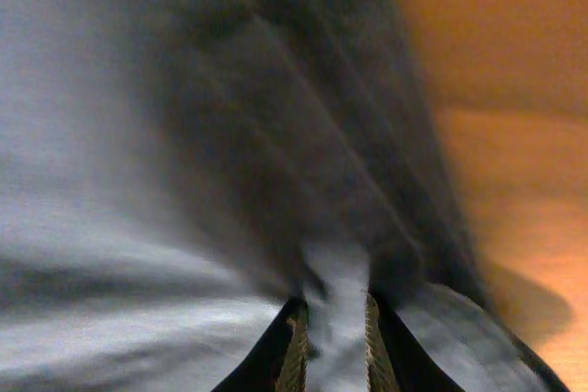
Query: You're looking through the wrist camera. How would you move to aim straight at the shorts near (207, 196)? Measure in centimetres. Roughly is fine. Digits only. Positive means right and down.
Result: [-3, -4]
Query: If I'm looking through this camera, how far away is the shorts near (207, 196)? Measure in centimetres. Roughly is fine. Digits only.
Result: 8
